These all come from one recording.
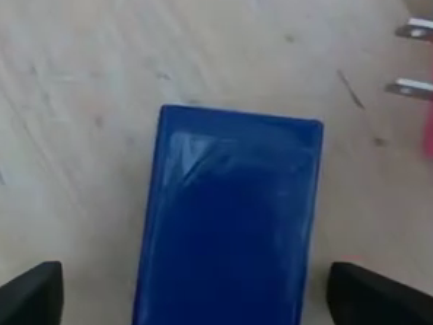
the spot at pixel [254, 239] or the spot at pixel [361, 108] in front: The spot at pixel [254, 239]
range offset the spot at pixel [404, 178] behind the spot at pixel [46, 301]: 2 cm
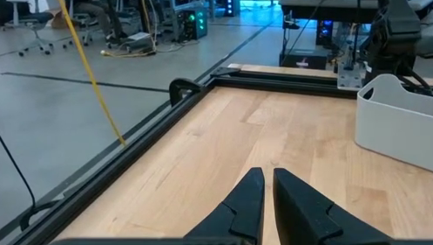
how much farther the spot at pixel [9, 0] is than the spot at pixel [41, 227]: 380 cm
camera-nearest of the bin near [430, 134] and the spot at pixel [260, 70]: The bin near [430, 134]
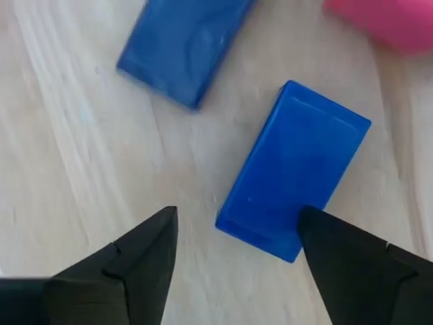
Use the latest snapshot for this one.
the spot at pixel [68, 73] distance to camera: 10 cm
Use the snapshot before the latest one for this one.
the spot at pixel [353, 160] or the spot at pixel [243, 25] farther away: The spot at pixel [243, 25]
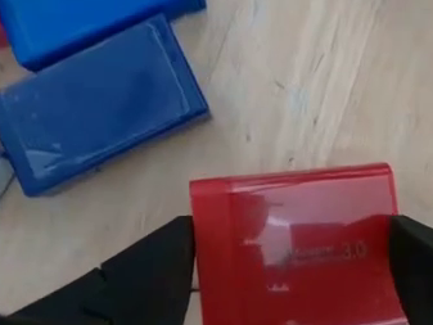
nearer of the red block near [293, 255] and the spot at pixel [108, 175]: The red block near [293, 255]
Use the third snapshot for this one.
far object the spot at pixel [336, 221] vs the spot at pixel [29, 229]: The spot at pixel [29, 229]
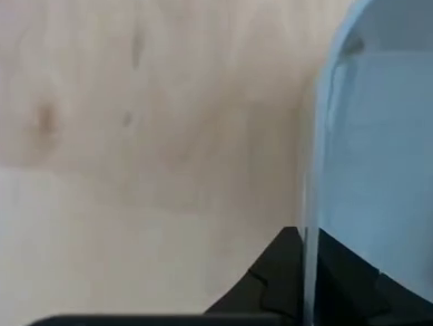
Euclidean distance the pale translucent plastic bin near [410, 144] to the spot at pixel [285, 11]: 7 cm
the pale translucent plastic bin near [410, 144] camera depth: 14 cm
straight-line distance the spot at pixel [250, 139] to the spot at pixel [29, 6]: 9 cm
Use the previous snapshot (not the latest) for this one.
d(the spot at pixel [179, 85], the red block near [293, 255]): 5 cm
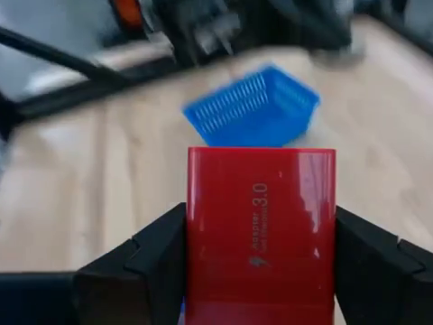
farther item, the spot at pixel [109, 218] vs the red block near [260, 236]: The spot at pixel [109, 218]
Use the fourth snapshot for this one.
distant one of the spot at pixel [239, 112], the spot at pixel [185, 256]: The spot at pixel [239, 112]
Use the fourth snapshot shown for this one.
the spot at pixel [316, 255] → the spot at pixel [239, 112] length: 5 cm
